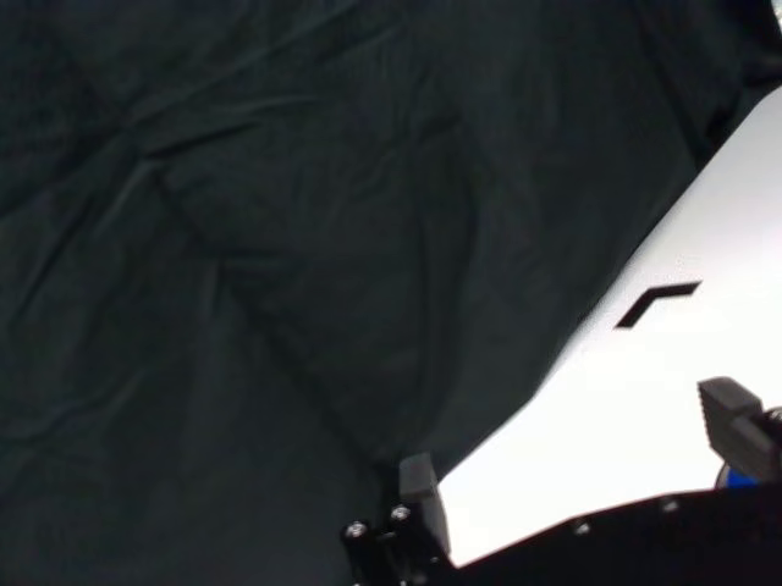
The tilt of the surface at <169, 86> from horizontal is 82°.
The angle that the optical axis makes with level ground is 16°.
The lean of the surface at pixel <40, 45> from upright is 5°.
